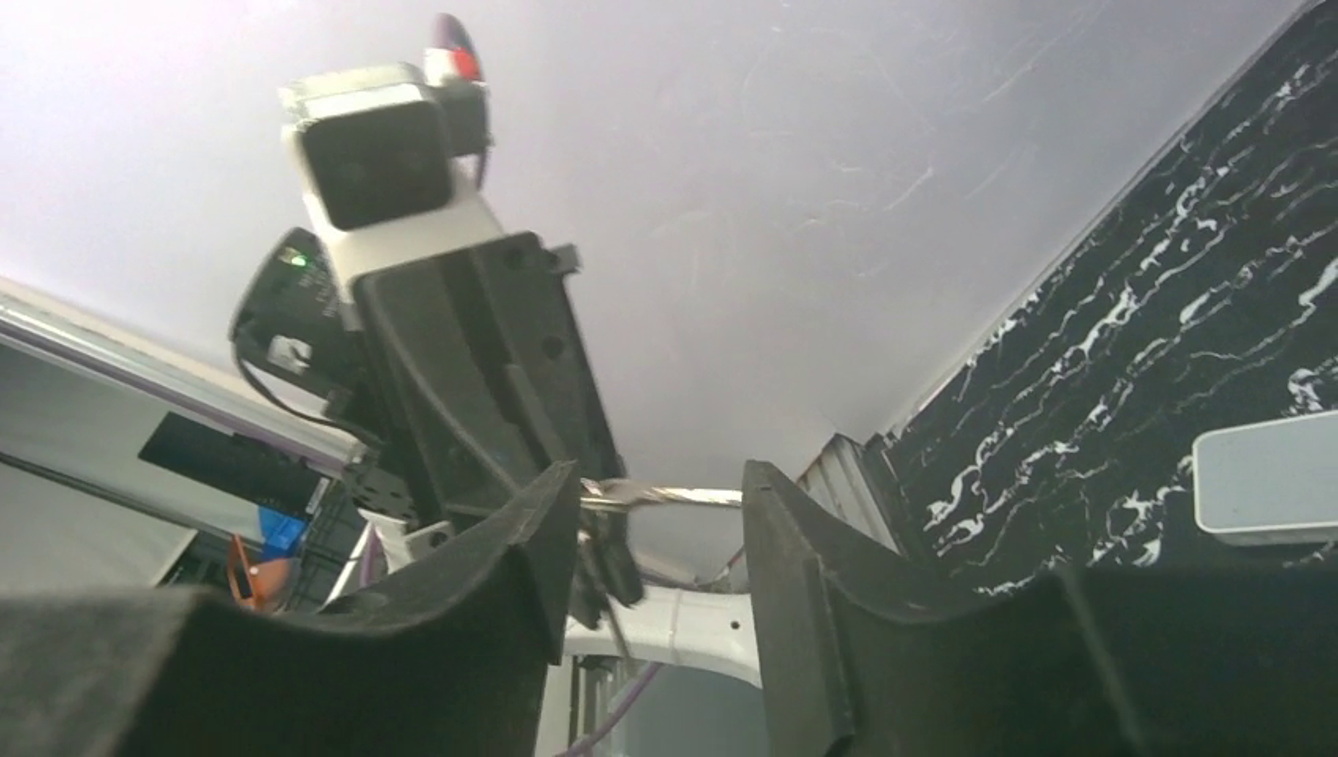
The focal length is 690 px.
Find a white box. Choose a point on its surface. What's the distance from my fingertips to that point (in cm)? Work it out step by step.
Where the fingertips would meet: at (633, 466), depth ≈ 14.9 cm
White box: at (1270, 473), depth ≈ 40.0 cm
Forward = object depth - fingertip depth = 40.0 - 14.9 = 25.1 cm
Right of the fingertips ≈ 36.3 cm
Down from the fingertips ≈ 3.5 cm
Straight-line distance = √(forward² + right² + down²) = √(25.1² + 36.3² + 3.5²) = 44.3 cm
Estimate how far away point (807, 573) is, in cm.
8.4
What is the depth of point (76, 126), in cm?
58.5
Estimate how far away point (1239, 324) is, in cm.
47.8
